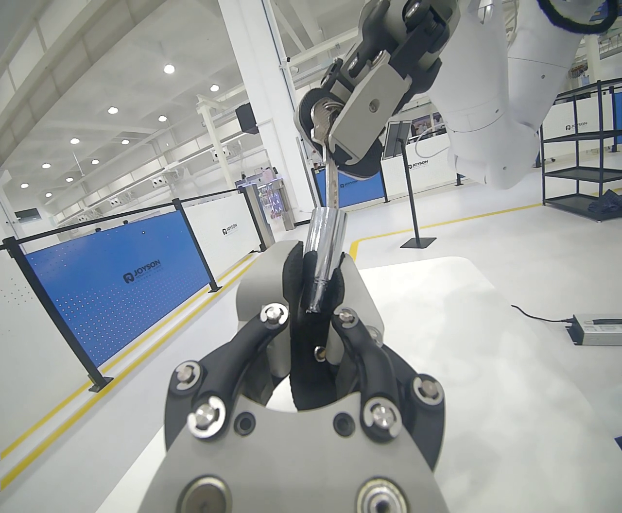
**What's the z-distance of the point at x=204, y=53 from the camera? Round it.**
4.6 m.

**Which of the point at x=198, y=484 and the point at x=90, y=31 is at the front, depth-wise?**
The point at x=198, y=484.

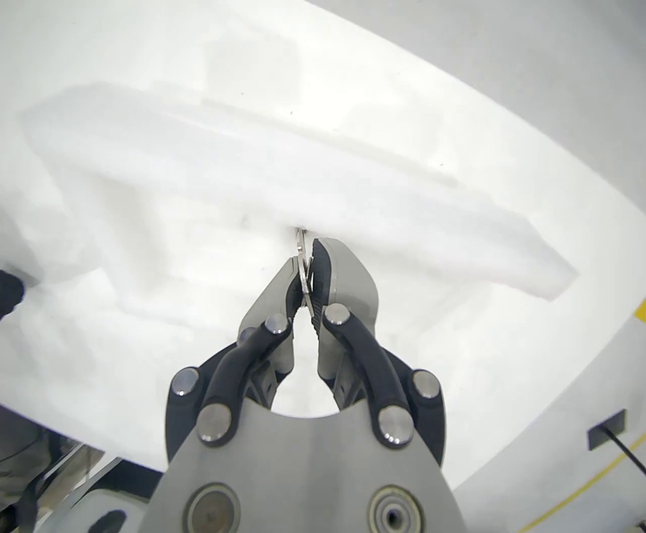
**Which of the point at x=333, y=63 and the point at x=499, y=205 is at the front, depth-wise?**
The point at x=333, y=63.

